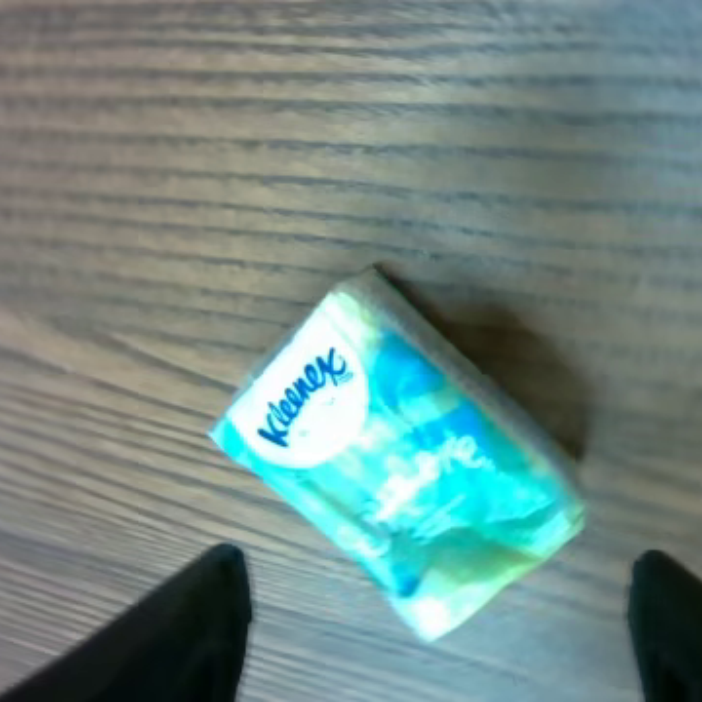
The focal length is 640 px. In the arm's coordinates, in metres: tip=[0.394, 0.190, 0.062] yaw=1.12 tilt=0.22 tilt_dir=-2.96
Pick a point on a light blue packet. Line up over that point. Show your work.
Light blue packet: at (369, 426)
Going straight down, the gripper lands at: (469, 469)
Offset right in the image: about -0.022 m
Offset up in the image: about 0.008 m
Image right, in the arm's axes = (cos(yaw), sin(yaw)) = (cos(1.12), sin(1.12)) = (0.436, 0.900)
Image up, in the arm's axes = (-sin(yaw), cos(yaw)) = (-0.900, 0.436)
Move = offset right * image right + offset up * image up = -0.022 * (0.436, 0.900) + 0.008 * (-0.900, 0.436) = (-0.017, -0.016) m
Goal = tip + move = (0.394, 0.190) + (-0.017, -0.016) = (0.377, 0.174) m
Distance to move = sqrt((-0.017)^2 + (-0.016)^2) = 0.023 m
Lined up to begin with (within 0.02 m)? 0.023 >= 0.02, so no
